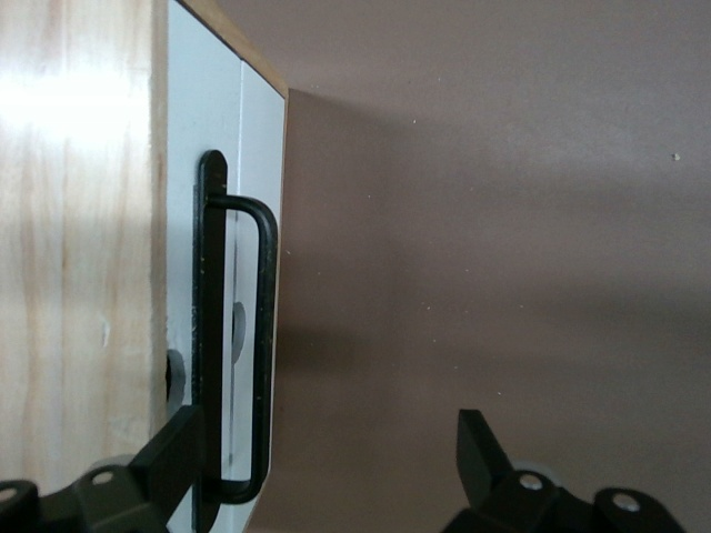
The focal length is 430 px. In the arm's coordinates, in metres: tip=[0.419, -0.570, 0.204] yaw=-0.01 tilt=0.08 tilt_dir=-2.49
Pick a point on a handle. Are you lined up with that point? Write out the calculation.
Handle: pixel (218, 491)
Going straight down, the gripper lands at: (362, 308)
Gap right in the image ~ -0.066 m
Gap up in the image ~ -0.057 m
Image right, in the arm's axes = (cos(yaw), sin(yaw)) = (cos(-0.01), sin(-0.01)) = (1.000, -0.010)
Image up, in the arm's axes = (-sin(yaw), cos(yaw)) = (0.010, 1.000)
Move = gap right * image right + gap up * image up = -0.066 * (1.000, -0.010) + (-0.057) * (0.010, 1.000) = (-0.067, -0.056) m
Target = tip + move = (0.419, -0.570) + (-0.067, -0.056) = (0.352, -0.626) m
Distance to move = sqrt((-0.067)**2 + (-0.056)**2) = 0.087 m
Lined up (within 0.02 m)? 0.087 >= 0.02, so no
